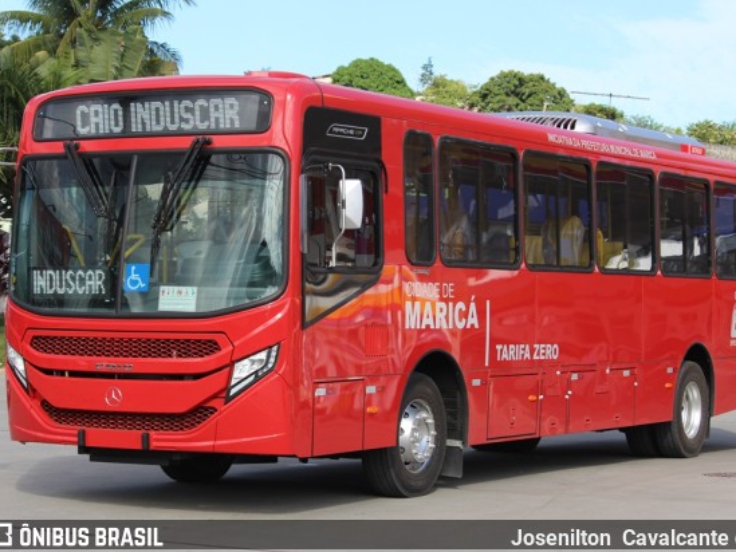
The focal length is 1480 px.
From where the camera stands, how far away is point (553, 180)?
14297 millimetres

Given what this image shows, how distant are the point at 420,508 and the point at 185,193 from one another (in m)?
3.06

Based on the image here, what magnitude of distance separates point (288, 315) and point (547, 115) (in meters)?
6.83

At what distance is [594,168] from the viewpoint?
15.1m

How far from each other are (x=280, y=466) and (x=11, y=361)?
4236mm

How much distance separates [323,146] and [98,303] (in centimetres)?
205

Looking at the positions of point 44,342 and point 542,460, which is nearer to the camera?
point 44,342

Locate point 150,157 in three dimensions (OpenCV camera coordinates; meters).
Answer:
(-1.62, -0.89, 11.10)

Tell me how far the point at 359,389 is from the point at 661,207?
6.20 meters

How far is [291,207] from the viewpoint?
10.7m

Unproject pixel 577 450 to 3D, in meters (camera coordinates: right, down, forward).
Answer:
(2.50, 2.09, 17.68)

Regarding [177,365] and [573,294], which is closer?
[177,365]

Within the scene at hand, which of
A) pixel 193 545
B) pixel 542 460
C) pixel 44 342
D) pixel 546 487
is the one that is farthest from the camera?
pixel 542 460

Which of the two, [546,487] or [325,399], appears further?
[546,487]

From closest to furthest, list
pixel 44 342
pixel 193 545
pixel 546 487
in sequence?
pixel 193 545, pixel 44 342, pixel 546 487

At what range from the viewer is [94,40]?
135 feet

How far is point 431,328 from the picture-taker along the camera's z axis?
12291mm

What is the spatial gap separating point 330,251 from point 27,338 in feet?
7.96

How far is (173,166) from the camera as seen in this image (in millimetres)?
11014

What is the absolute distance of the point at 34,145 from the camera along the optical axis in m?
11.7

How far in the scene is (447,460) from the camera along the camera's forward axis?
12.8m

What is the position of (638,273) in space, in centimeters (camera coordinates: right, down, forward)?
(288, -2, 1577)

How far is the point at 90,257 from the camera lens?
11.2m
